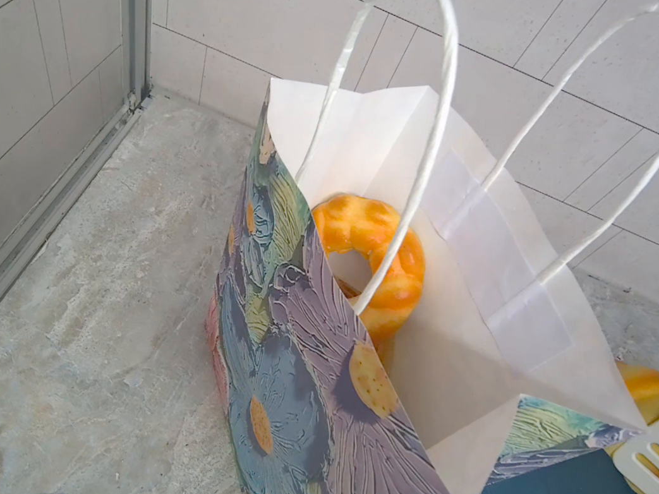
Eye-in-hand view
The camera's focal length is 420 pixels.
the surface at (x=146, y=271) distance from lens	43.0 cm.
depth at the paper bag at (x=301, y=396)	21.9 cm.
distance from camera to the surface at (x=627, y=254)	73.3 cm.
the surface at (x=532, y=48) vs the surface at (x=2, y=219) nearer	The surface at (x=2, y=219).
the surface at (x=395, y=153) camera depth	33.3 cm.
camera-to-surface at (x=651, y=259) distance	73.3 cm.
